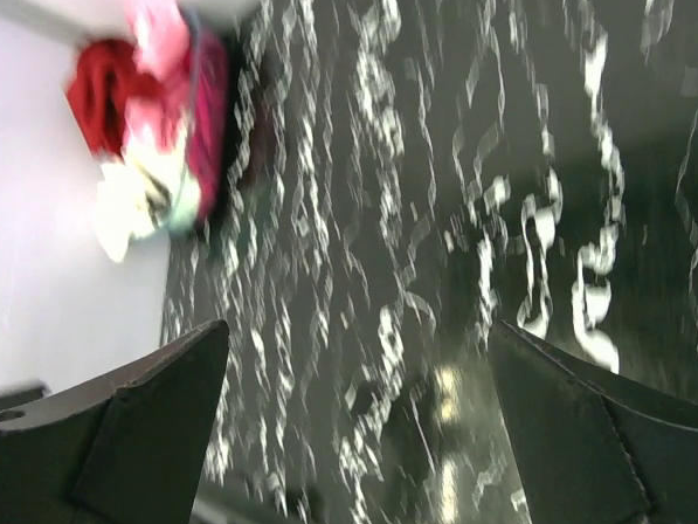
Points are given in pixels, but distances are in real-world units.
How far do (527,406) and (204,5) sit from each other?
801mm

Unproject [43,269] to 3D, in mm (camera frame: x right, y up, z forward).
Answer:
(-476, -12, 721)

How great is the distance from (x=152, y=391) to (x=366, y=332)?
326 millimetres

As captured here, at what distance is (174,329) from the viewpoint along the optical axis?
739 millimetres

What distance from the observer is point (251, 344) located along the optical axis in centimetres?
55.7

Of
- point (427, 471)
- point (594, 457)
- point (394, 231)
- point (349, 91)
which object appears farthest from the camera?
point (349, 91)

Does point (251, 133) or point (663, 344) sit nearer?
point (663, 344)

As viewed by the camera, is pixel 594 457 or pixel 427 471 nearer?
pixel 594 457

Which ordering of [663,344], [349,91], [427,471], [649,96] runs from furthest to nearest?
[349,91], [427,471], [649,96], [663,344]

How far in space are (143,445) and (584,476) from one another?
88 millimetres

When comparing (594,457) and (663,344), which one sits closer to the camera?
(594,457)

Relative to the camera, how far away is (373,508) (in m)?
0.376

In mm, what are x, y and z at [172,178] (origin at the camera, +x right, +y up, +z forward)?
(-271, 128, 713)

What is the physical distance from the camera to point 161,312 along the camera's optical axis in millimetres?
795

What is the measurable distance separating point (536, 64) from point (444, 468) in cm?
30.3

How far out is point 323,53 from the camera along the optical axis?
54.1 cm

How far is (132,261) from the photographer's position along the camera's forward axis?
0.807m

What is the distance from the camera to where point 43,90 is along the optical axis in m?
0.746

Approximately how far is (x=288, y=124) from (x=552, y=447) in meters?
0.534

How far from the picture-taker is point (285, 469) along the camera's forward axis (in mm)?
472

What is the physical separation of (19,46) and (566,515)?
93.4 centimetres

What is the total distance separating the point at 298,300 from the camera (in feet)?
1.641

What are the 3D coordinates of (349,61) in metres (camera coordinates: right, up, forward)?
(0.000, 0.217, 0.500)
